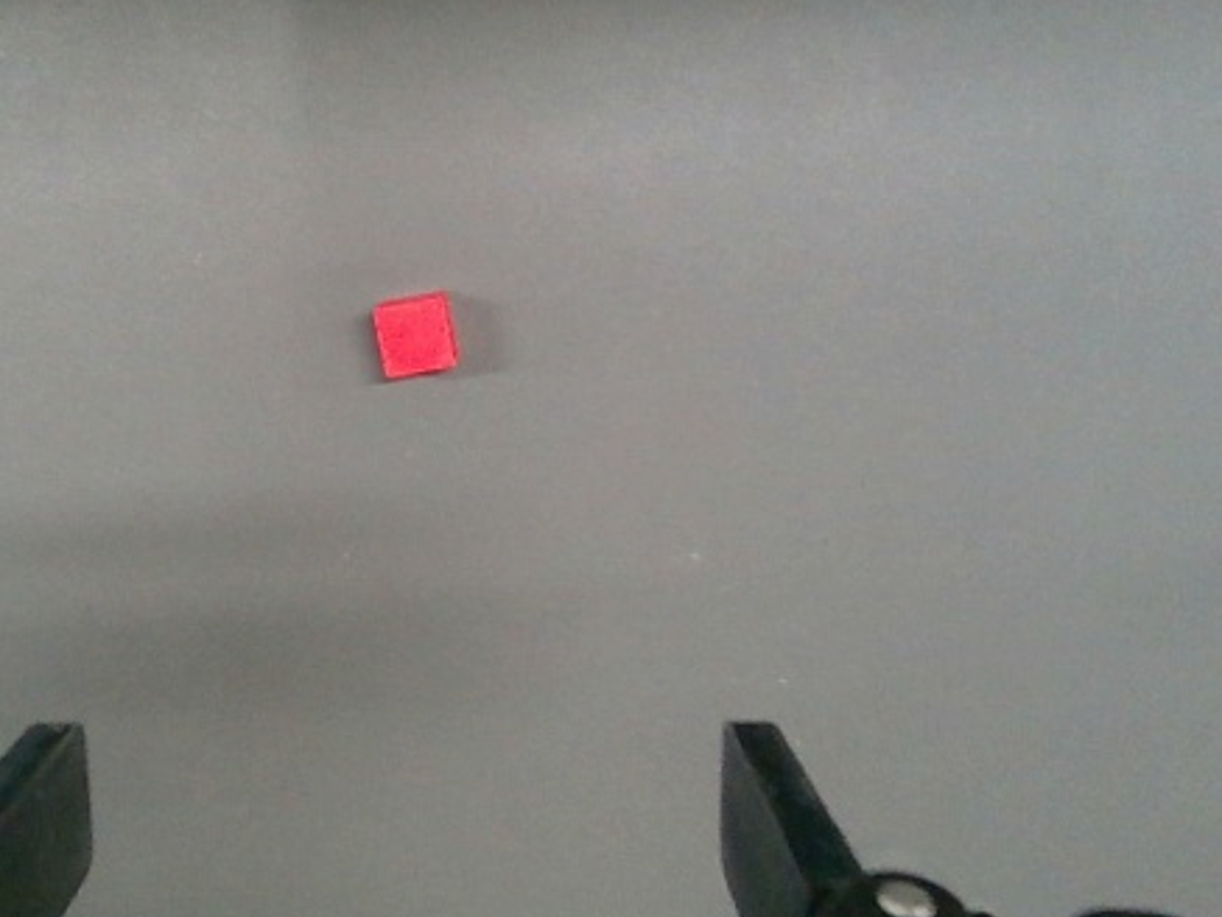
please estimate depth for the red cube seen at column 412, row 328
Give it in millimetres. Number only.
563

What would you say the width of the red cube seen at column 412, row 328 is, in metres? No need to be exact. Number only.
0.04

